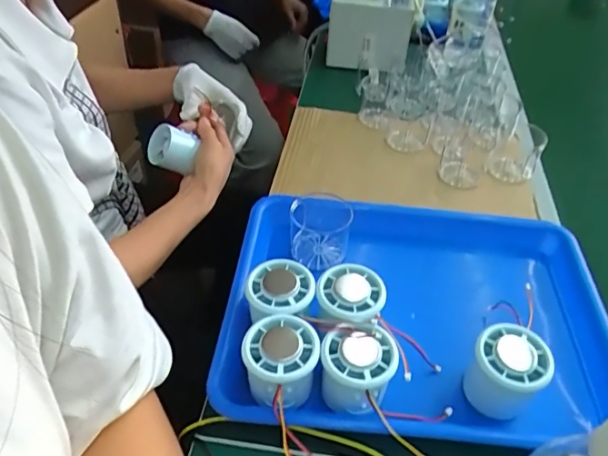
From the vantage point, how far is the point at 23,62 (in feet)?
1.409

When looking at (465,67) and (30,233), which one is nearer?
(30,233)

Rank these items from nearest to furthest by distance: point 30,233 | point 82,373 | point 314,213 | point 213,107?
point 30,233 < point 82,373 < point 314,213 < point 213,107

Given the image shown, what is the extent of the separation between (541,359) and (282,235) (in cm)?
27.8

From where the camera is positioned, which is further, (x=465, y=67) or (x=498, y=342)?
(x=465, y=67)

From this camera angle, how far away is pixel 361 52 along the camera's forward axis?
79.3 centimetres

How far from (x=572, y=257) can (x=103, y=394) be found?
1.512 feet

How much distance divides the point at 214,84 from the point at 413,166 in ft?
0.919

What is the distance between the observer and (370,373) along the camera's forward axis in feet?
1.206

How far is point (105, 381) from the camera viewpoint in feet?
0.998

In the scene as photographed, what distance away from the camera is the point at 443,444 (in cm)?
36.8

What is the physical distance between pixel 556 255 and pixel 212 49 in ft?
2.995

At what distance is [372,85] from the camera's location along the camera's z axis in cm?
75.5

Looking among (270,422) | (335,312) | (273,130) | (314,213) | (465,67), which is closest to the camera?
(270,422)

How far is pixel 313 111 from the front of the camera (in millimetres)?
673

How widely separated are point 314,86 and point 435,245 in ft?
1.389

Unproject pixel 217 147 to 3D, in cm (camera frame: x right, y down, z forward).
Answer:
(-10.1, -9.4, 60.9)

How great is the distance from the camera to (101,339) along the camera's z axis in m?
0.296

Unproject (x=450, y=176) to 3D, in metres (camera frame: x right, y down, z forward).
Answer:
(0.177, -0.062, 0.619)

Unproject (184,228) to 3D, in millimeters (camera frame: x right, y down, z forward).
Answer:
(-136, 0, 598)

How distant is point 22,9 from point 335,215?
330 mm

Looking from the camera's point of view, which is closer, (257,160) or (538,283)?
(538,283)

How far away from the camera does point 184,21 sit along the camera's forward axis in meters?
1.146
